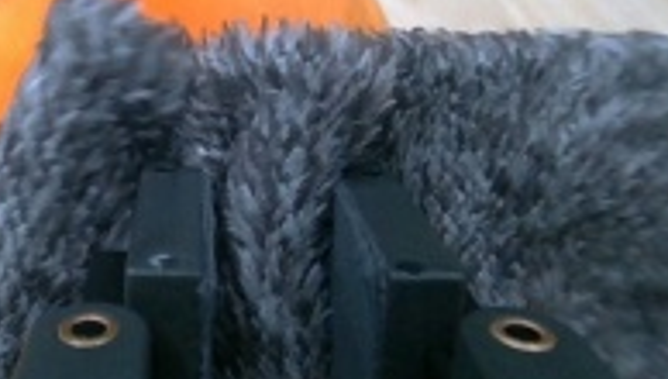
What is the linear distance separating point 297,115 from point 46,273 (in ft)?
0.12

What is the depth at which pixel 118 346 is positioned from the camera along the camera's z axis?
65mm

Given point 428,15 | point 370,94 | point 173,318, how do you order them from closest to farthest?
point 173,318, point 370,94, point 428,15

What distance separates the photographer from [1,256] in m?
0.09

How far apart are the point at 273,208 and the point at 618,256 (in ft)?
0.15

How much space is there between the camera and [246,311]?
8.8cm

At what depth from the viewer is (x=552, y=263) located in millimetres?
103

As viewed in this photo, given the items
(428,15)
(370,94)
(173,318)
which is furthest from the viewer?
(428,15)

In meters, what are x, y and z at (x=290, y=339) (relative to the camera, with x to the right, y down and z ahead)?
(-0.005, 0.018, 0.089)

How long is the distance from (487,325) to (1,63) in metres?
0.08

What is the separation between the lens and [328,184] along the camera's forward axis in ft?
0.30

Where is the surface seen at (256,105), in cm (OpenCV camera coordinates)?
(-1.0, -1.0, 9.0)

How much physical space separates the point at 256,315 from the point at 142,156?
0.94 inches

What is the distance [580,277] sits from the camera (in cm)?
10.4

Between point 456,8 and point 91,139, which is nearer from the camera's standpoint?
point 91,139

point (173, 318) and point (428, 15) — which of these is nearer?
point (173, 318)

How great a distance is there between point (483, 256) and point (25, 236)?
0.06 meters

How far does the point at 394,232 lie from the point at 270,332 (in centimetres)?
2.0

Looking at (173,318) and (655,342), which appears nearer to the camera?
(173,318)

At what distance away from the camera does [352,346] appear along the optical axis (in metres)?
0.08

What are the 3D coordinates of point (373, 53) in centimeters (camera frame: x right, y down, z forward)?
(0.4, -1.6, 9.2)

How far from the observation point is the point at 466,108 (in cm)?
9.8

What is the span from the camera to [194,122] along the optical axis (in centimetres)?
9.1
